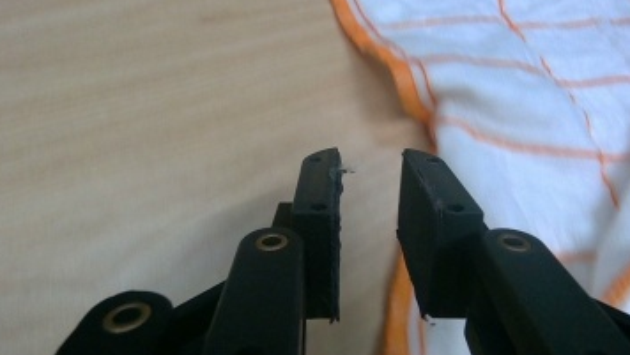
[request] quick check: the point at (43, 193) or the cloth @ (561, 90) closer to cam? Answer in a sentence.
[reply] In the comparison between the point at (43, 193) and the cloth @ (561, 90), the closer to the camera is the point at (43, 193).
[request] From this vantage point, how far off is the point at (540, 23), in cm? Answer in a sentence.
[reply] From the lens, the point at (540, 23) is about 20.3 centimeters away.
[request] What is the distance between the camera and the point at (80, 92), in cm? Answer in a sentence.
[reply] From the lens, the point at (80, 92) is about 16.4 centimeters away.
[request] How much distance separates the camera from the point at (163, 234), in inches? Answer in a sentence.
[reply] From where the picture was taken, the point at (163, 234) is about 5.3 inches away.
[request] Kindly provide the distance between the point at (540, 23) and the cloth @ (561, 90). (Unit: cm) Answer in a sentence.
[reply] The distance from the point at (540, 23) to the cloth @ (561, 90) is 5.1 centimeters.
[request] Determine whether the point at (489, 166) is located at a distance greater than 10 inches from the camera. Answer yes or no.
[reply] no
